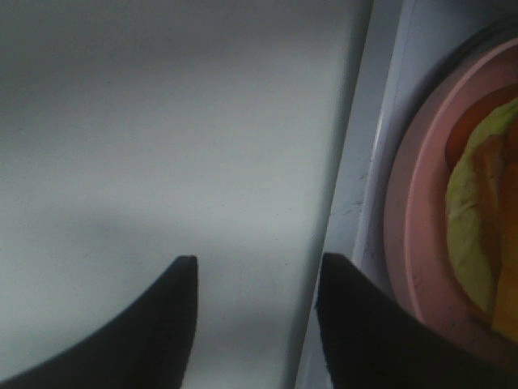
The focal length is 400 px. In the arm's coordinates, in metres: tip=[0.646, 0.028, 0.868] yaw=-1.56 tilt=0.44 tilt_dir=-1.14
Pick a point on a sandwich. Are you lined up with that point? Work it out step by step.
Sandwich: pixel (473, 235)
Where the gripper would land: (167, 195)
Offset right in the image ≈ 0.159 m
Offset up in the image ≈ -0.022 m
Image right, in the arm's axes = (cos(yaw), sin(yaw)) = (cos(-1.56), sin(-1.56)) = (0.011, -1.000)
Image up, in the arm's axes = (-sin(yaw), cos(yaw)) = (1.000, 0.011)
Move = offset right × image right + offset up × image up = 0.159 × (0.011, -1.000) + (-0.022) × (1.000, 0.011) = (-0.020, -0.159) m
New position = tip + move = (0.646, 0.028) + (-0.020, -0.159) = (0.626, -0.131) m
Distance to move = √((-0.020)² + (-0.159)²) = 0.160 m
Lined up (within 0.02 m)? 0.160 ≥ 0.02, so no
